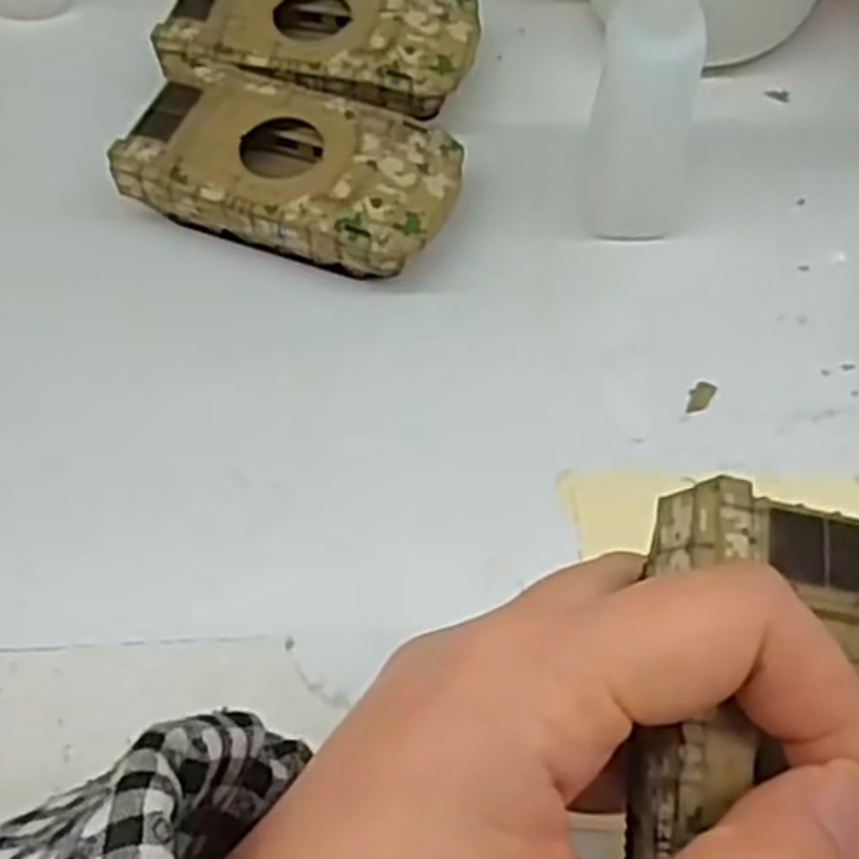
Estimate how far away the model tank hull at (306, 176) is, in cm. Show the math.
Endpoints: (136, 122), (447, 219)
Actual span ≈ 9.7 cm
Span in pixels = √((447 − 136)² + (219 − 122)²) = 326 px
Focal length ≈ 1040 px
Depth = focal length × actual span ÷ span in pixels = 1040 × 9.7 ÷ 326 = 30.9 cm
